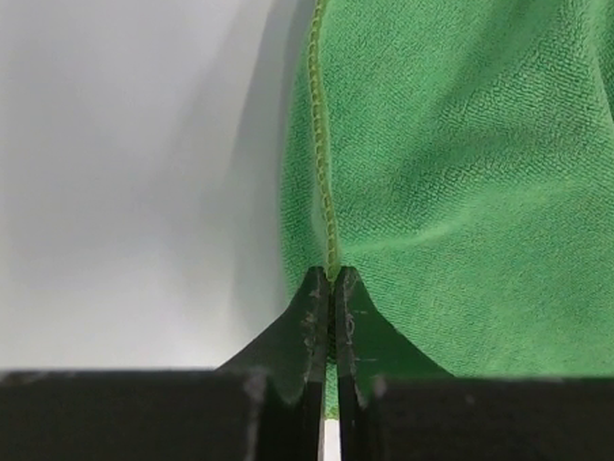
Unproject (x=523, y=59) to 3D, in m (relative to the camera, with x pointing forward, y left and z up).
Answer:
(0.169, -0.071, 0.056)

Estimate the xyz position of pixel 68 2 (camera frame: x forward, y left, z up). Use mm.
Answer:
(143, 63, 61)

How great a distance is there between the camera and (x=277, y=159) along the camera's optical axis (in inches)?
6.76

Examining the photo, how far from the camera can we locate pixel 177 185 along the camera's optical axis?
16.5cm

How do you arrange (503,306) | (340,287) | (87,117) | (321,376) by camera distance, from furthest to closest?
(503,306) > (87,117) > (340,287) > (321,376)

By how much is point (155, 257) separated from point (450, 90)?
111 mm

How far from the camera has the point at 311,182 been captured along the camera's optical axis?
0.561 feet

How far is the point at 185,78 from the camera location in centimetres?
15.7

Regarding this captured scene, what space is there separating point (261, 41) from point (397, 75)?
0.150 ft

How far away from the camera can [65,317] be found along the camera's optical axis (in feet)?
0.543

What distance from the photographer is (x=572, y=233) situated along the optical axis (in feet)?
0.645

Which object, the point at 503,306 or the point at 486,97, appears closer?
the point at 486,97

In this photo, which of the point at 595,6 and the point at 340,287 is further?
the point at 595,6

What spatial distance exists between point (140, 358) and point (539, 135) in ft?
0.502

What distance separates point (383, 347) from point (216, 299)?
0.324 feet

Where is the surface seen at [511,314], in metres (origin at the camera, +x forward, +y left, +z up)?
(0.210, -0.083, -0.034)

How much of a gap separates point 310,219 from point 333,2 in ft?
0.225

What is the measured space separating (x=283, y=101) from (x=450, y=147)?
0.058m

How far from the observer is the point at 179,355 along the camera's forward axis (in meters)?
0.180

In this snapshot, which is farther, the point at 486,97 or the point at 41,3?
the point at 486,97

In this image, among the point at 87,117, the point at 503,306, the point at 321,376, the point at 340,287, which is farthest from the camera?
the point at 503,306

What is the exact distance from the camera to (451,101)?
17.6 centimetres

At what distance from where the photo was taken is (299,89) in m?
0.166
